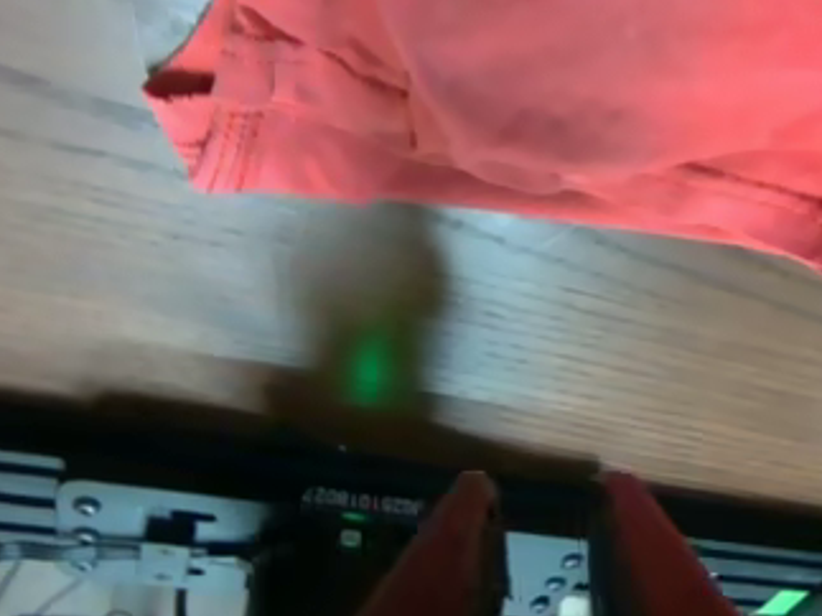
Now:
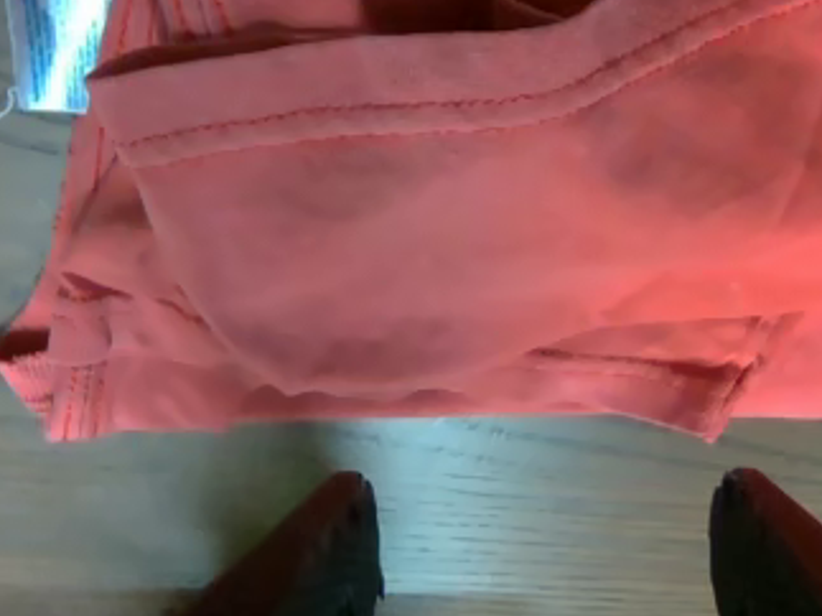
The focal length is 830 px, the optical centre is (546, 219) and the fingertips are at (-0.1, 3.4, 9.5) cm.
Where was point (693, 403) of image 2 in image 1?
out of view
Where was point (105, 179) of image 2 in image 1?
out of view
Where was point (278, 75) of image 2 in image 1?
out of view
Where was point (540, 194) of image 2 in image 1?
out of view
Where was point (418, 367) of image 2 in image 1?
[592, 154]
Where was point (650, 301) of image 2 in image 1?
out of view
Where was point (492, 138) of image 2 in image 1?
out of view
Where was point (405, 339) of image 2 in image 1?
[586, 122]
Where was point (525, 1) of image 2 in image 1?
out of view
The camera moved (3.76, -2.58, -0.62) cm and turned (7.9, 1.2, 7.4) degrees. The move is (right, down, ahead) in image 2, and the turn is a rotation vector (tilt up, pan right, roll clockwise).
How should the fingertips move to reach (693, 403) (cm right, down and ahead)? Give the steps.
Match in image 1: out of view, so can't triangulate
Depth by eye ≈ 25.0 cm
Right of the camera = (x - centre x) * depth / focal length = (693 - 546) * 25.0 / 830 = 4.4 cm
Down from the camera = (y - centre y) * depth / focal length = (403 - 219) * 25.0 / 830 = 5.5 cm
Offset = (right, down, depth) - fingertips = (4.4, 5.5, 25.0) - (-0.1, 3.4, 9.5) = (4.5, 2.1, 15.5) cm
Between the fingers? no
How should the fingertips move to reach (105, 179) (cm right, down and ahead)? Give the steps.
Match in image 1: out of view, so can't triangulate
Depth by eye ≈ 19.0 cm
Right of the camera = (x - centre x) * depth / focal length = (105 - 546) * 19.0 / 830 = -10.1 cm
Down from the camera = (y - centre y) * depth / focal length = (179 - 219) * 19.0 / 830 = -0.9 cm
Offset = (right, down, depth) - fingertips = (-10.1, -0.9, 19.0) - (-0.1, 3.4, 9.5) = (-10.0, -4.3, 9.5) cm
Between the fingers? no
